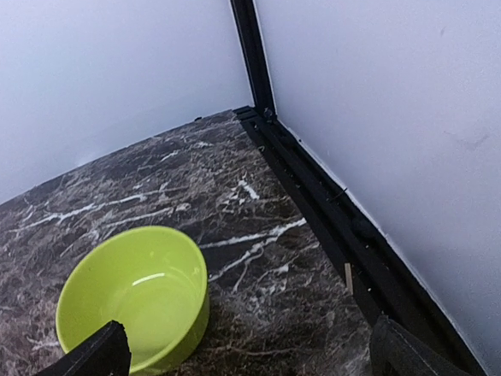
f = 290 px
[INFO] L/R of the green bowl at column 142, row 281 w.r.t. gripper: Left.
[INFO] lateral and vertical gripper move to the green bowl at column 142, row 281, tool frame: Left 3in, then down 3in.
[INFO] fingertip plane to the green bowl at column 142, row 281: 4in.
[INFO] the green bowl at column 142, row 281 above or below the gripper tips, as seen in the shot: Above.
